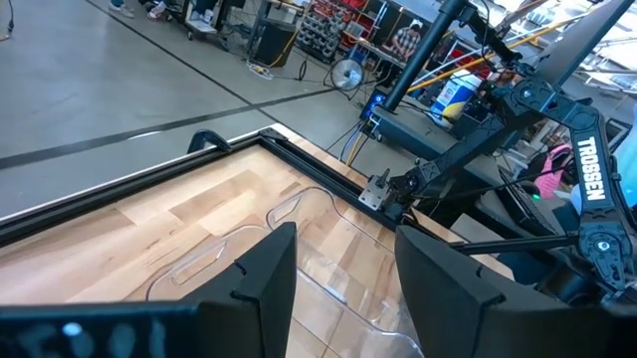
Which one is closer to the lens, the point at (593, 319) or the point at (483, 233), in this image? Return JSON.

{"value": "point at (593, 319)"}

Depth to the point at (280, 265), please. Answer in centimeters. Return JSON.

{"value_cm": 7.6}

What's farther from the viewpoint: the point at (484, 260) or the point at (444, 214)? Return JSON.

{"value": "point at (444, 214)"}

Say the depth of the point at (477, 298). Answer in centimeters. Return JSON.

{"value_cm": 6.2}

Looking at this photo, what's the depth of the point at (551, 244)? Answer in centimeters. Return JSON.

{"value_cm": 63.9}

